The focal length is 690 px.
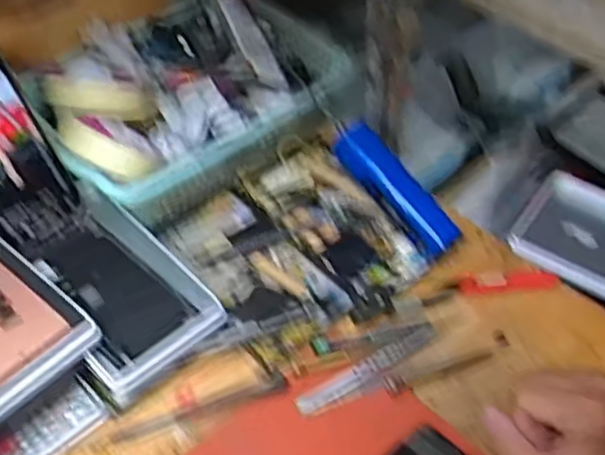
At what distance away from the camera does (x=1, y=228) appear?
1.786ft

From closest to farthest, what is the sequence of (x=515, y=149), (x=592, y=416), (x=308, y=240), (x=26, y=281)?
(x=592, y=416) < (x=26, y=281) < (x=308, y=240) < (x=515, y=149)

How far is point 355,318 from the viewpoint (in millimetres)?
545

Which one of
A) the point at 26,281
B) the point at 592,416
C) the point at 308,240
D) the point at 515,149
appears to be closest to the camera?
the point at 592,416

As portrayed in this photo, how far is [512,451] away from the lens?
0.43 m

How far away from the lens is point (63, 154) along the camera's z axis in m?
0.57

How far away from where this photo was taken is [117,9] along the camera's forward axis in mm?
658

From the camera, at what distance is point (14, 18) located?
0.61 m

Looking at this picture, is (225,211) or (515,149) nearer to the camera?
(225,211)

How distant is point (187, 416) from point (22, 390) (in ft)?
0.38

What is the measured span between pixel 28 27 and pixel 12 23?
1.5 centimetres

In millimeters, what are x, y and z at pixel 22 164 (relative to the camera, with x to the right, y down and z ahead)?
(-218, -48, 551)

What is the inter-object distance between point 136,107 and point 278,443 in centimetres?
33.1

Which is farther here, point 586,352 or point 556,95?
point 556,95

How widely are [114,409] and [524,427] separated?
28.9cm

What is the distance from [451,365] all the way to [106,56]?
1.331 feet

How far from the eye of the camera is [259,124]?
2.171ft

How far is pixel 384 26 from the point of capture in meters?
0.53

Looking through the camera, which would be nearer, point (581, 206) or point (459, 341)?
point (459, 341)

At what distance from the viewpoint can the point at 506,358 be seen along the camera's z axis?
524mm

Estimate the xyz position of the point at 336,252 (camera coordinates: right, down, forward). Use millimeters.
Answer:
(29, 22, 576)

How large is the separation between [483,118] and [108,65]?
44.6 cm

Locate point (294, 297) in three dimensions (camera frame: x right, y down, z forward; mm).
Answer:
(-6, 58, 562)
